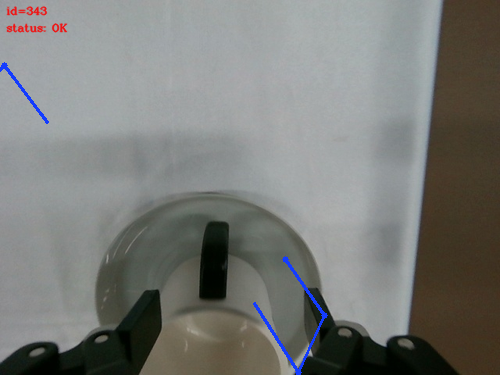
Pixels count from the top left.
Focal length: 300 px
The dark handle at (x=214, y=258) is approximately 16 mm in width.
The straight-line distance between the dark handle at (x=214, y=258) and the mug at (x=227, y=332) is 61 mm.
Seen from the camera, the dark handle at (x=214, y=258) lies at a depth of 186 mm.
